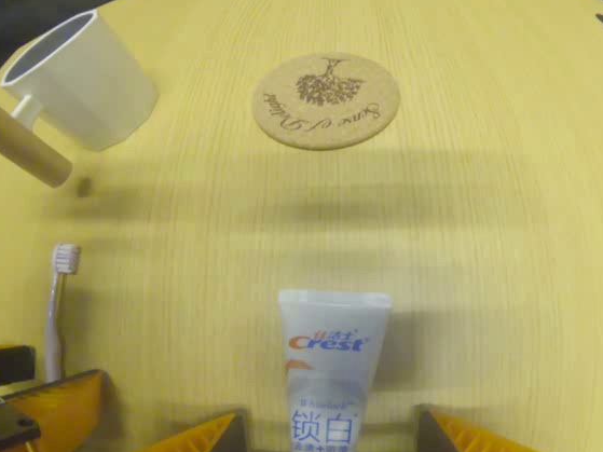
Measured from the camera, the farther of the spot at pixel (x=365, y=69) and the spot at pixel (x=462, y=399) is the spot at pixel (x=365, y=69).
The camera sees the spot at pixel (x=319, y=69) at a depth of 21.3 cm.
In camera coordinates, the spot at pixel (x=200, y=132) has a depth of 21.1 cm.
In this image, the depth of the spot at pixel (x=570, y=236) is roughly 15.0 cm.
Measured from the camera, the spot at pixel (x=535, y=124) is 18.0 cm away.
The depth of the spot at pixel (x=561, y=384) is 12.2 cm.
The distance of the spot at pixel (x=535, y=124) from the spot at pixel (x=462, y=399) is about 19.4 cm.
